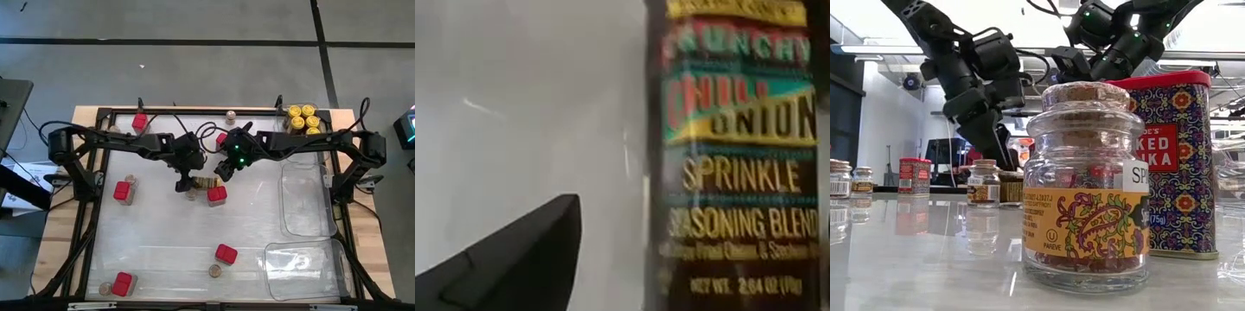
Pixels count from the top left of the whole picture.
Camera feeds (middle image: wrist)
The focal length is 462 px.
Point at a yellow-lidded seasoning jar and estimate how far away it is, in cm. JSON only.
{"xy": [733, 127], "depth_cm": 11.2}
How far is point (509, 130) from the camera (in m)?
0.158
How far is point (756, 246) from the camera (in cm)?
10.6
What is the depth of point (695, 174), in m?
0.110
